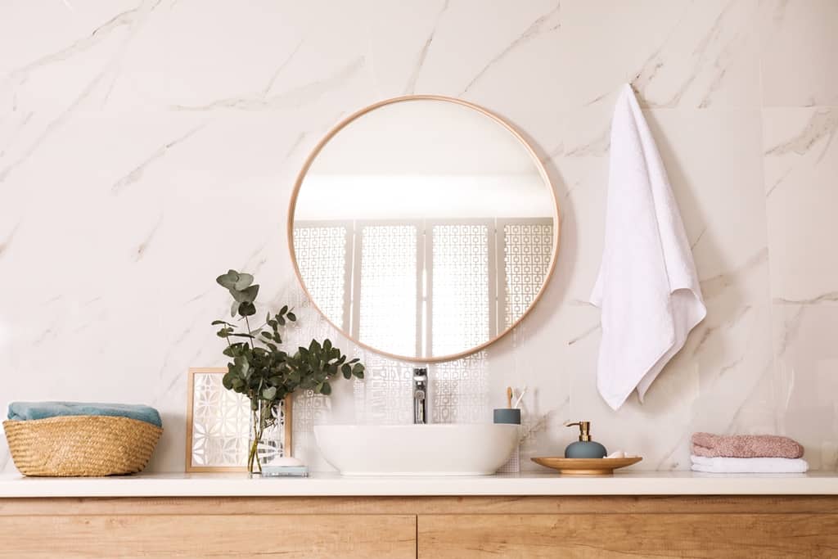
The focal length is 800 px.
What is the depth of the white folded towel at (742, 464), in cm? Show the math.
Edge pixels: (691, 464), (809, 467)
Physical span ≈ 27.0 cm
Span in pixels = √((809 - 691)² + (467 - 464)²) = 118 px
Distance from the camera = focal length · physical span / span in pixels = 800 · 27.0 / 118 = 183.1 cm
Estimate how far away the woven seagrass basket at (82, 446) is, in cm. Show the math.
Edge pixels: (8, 446), (157, 446)
Physical span ≈ 33.5 cm
Span in pixels = 157 - 8 = 149 px
Distance from the camera = focal length · physical span / span in pixels = 800 · 33.5 / 149 = 179.9 cm
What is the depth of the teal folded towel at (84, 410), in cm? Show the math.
Edge pixels: (7, 409), (160, 416)
Physical span ≈ 35.4 cm
Span in pixels = √((160 - 7)² + (416 - 409)²) = 153 px
Distance from the camera = focal length · physical span / span in pixels = 800 · 35.4 / 153 = 185.1 cm
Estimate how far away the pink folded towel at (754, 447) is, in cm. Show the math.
Edge pixels: (691, 445), (802, 446)
Physical span ≈ 25.8 cm
Span in pixels = √((802 - 691)² + (446 - 445)²) = 111 px
Distance from the camera = focal length · physical span / span in pixels = 800 · 25.8 / 111 = 185.9 cm
